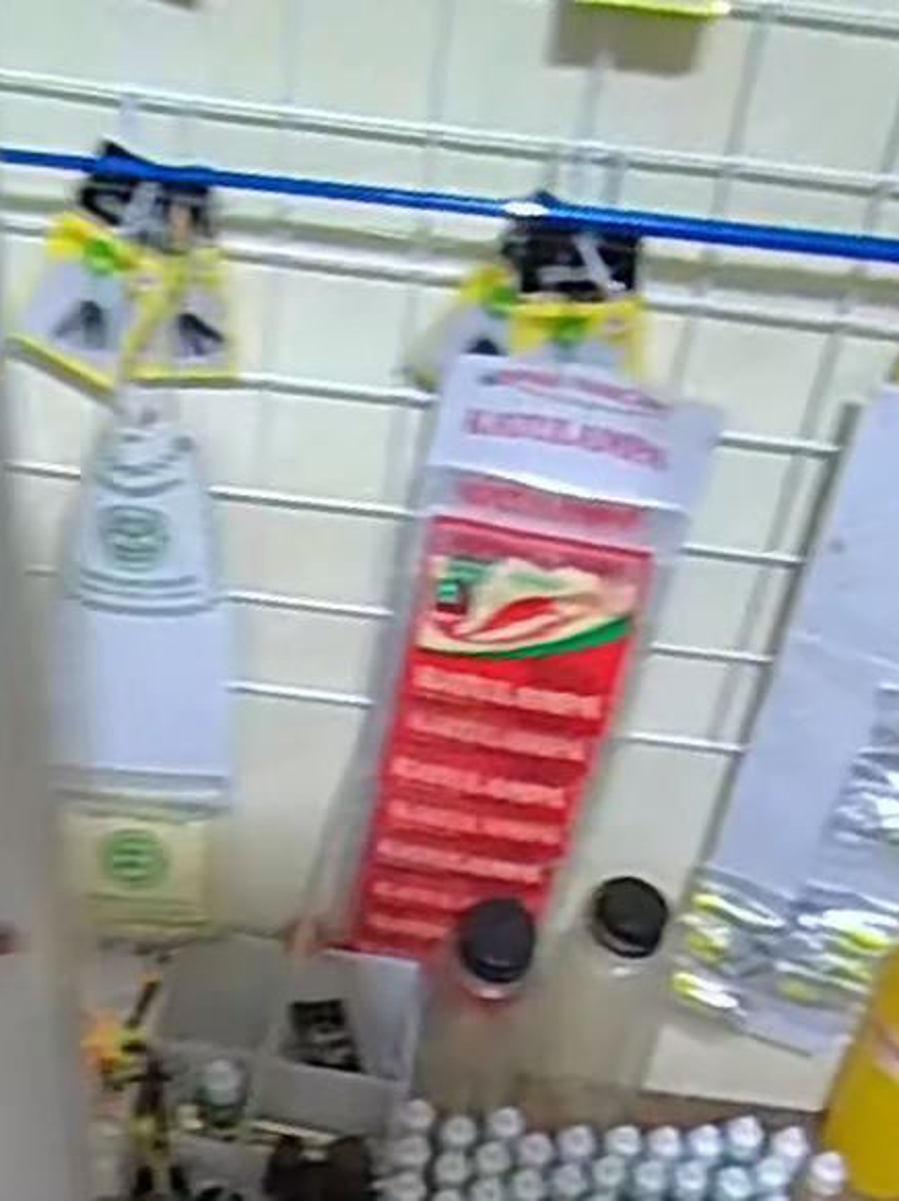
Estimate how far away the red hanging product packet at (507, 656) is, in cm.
72.1
